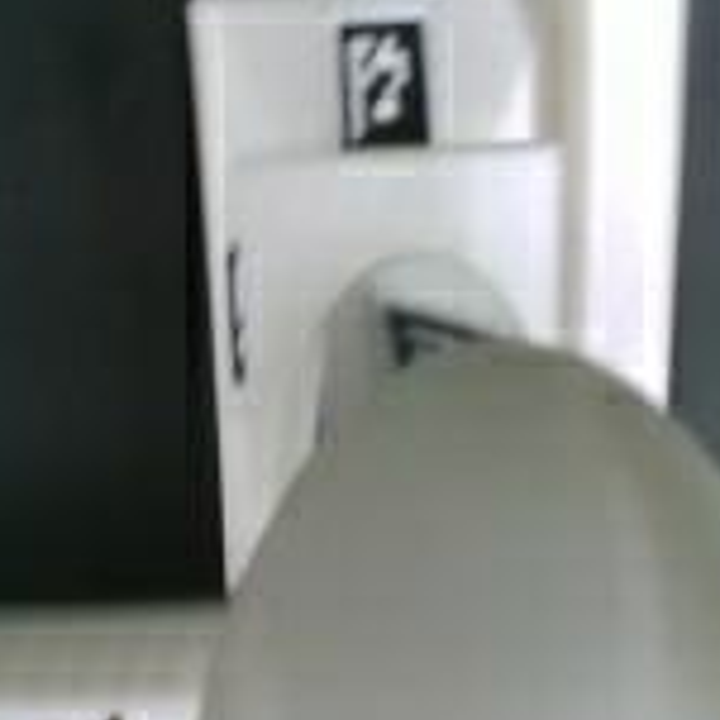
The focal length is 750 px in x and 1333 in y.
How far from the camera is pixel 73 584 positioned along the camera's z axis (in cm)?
20.7

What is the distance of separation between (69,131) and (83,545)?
2.40 inches

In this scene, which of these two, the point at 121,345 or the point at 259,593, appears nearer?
the point at 259,593

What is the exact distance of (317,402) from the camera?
0.121m

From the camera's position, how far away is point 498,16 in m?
0.174

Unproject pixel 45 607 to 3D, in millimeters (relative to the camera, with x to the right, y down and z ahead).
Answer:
(-83, 37, 208)

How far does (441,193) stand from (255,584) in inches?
2.64

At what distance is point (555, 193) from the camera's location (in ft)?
0.426

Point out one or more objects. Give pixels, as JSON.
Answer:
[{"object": "bulb", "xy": [493, 588]}]

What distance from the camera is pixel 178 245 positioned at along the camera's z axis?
19.3 cm

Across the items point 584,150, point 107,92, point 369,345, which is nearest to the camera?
point 369,345

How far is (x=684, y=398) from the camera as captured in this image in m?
0.202

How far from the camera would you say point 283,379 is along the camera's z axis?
13.4 centimetres

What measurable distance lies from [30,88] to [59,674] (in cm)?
7.9

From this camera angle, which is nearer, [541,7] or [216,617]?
[541,7]

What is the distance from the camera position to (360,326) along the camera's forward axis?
118 millimetres

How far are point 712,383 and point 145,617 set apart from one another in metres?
0.156

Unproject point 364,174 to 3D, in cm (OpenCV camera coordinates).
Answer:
(0.1, -1.8, 12.8)
